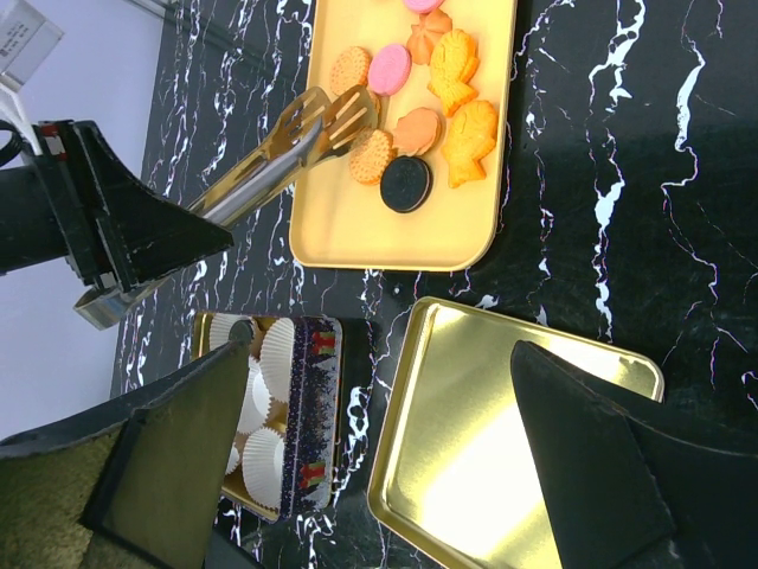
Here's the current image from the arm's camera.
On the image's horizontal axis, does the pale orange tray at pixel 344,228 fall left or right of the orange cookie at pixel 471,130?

left

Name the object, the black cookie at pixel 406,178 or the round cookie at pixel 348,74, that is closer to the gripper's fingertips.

black cookie

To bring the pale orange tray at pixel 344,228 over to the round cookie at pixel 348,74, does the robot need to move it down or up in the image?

up

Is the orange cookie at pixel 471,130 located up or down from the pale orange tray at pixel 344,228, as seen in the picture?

up

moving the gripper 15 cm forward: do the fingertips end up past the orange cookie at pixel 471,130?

no

